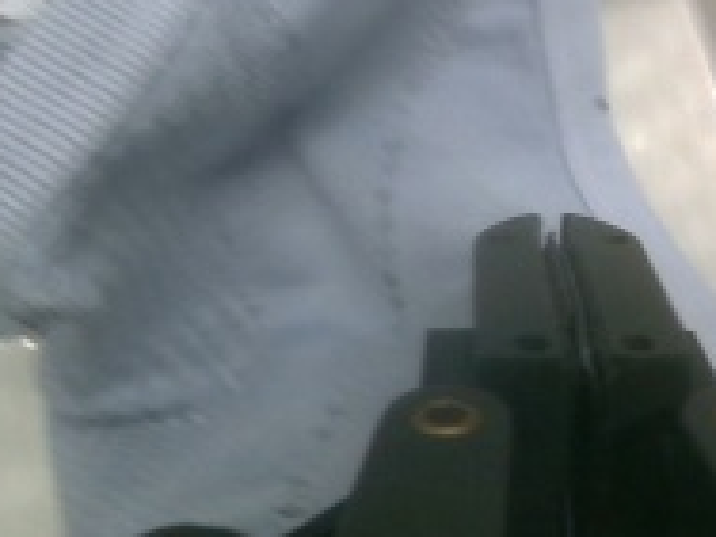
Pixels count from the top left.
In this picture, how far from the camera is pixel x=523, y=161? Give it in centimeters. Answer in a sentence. The photo places pixel x=523, y=161 at a depth of 14.7 cm.
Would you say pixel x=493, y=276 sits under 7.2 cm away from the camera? no
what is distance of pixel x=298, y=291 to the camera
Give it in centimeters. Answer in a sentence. Measured from the camera, pixel x=298, y=291 is 14.9 cm away.
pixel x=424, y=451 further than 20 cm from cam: no
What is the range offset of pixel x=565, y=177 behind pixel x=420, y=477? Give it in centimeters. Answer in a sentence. Depth-wise, pixel x=565, y=177 exceeds pixel x=420, y=477 by 8.4 cm.
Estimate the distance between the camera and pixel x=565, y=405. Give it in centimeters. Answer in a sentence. The scene depth at pixel x=565, y=405 is 7.7 cm.
